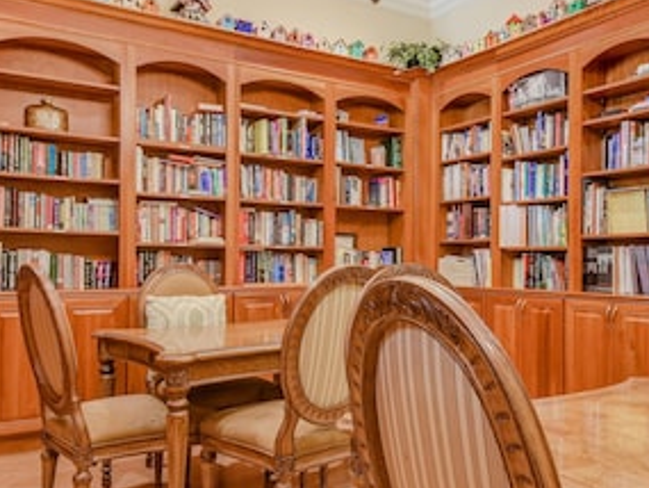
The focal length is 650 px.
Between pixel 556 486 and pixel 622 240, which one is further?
pixel 622 240

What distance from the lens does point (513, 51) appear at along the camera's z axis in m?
4.16

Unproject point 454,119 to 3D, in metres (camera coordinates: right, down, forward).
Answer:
(1.02, -0.96, 4.97)

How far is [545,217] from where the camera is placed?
4.05 m

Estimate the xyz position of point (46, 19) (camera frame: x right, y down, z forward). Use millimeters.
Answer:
(-1514, -1239, 3772)

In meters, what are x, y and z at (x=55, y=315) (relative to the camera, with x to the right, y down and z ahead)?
(-0.84, 0.23, 2.16)

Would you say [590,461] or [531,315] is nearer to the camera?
[590,461]

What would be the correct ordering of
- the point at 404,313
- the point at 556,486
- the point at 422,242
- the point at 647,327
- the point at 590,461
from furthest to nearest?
the point at 422,242 → the point at 647,327 → the point at 590,461 → the point at 404,313 → the point at 556,486

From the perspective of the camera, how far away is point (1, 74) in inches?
146

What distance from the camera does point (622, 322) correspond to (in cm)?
337

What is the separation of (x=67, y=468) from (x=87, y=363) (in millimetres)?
613

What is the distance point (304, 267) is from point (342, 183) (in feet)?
2.31

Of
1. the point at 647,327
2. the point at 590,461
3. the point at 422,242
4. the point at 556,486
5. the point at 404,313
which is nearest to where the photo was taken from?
the point at 556,486

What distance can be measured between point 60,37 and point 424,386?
3658 mm

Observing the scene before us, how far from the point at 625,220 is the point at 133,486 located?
2.90 m

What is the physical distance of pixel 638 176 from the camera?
365 centimetres

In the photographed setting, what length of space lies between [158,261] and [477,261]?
2191mm

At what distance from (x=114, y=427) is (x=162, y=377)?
0.74 ft

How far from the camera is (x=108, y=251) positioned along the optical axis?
13.8 ft

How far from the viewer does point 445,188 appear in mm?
4879

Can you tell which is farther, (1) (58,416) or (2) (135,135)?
(2) (135,135)

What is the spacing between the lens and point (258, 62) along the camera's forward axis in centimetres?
440

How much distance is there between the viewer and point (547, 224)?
4.03m
